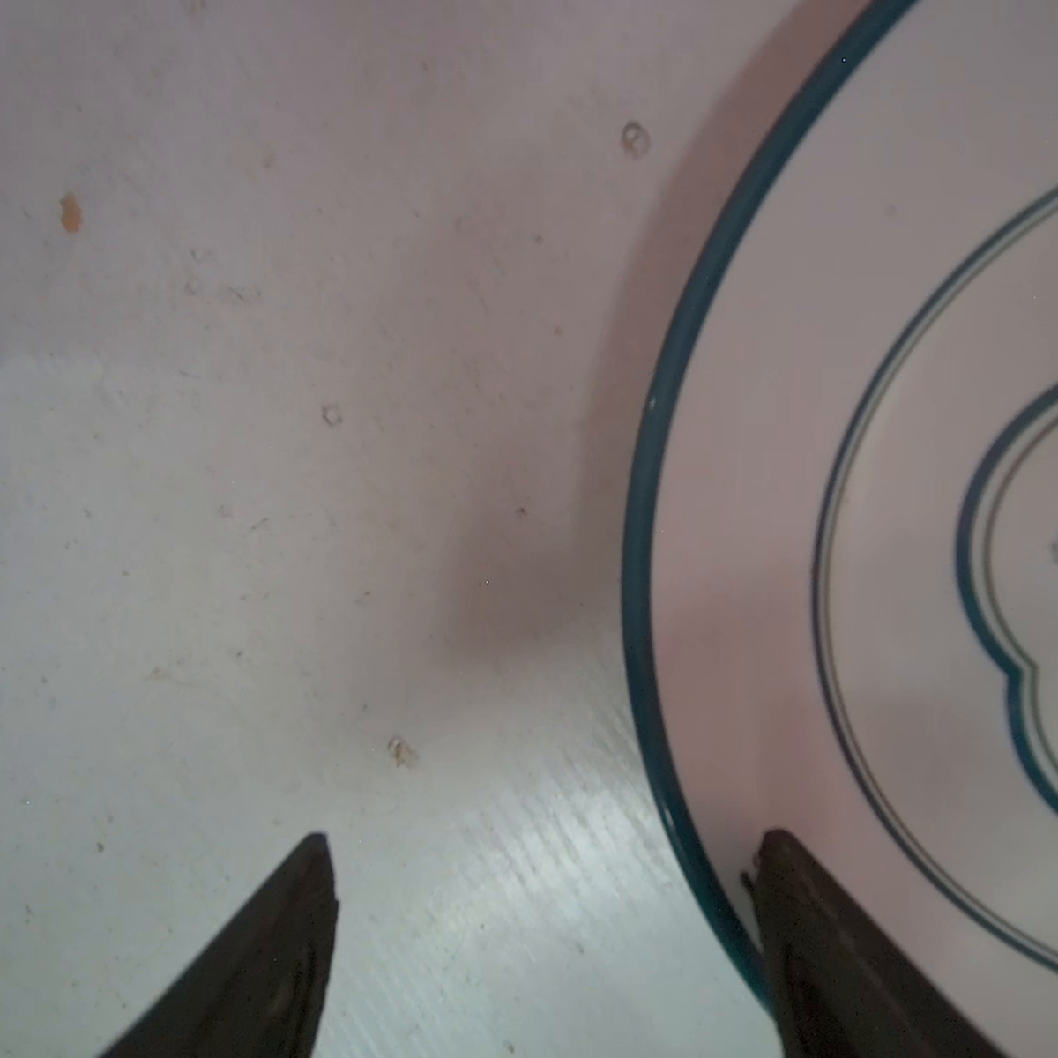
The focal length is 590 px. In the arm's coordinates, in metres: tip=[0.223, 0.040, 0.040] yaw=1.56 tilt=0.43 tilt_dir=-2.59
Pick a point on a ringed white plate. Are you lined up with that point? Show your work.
Ringed white plate: at (1019, 553)
Spot straight below the gripper: (564, 769)
Error right in the image ~ 0.077 m
Error up in the image ~ 0.046 m
Image right, in the arm's axes = (cos(yaw), sin(yaw)) = (cos(1.56), sin(1.56)) = (0.011, 1.000)
Image up, in the arm's axes = (-sin(yaw), cos(yaw)) = (-1.000, 0.011)
Move = error right * image right + error up * image up = 0.077 * (0.011, 1.000) + 0.046 * (-1.000, 0.011) = (-0.045, 0.078) m
Goal = tip + move = (0.223, 0.040) + (-0.045, 0.078) = (0.178, 0.118) m
Distance to move = sqrt((-0.045)**2 + 0.078**2) = 0.090 m
Lined up (within 0.02 m)? 0.090 >= 0.02, so no
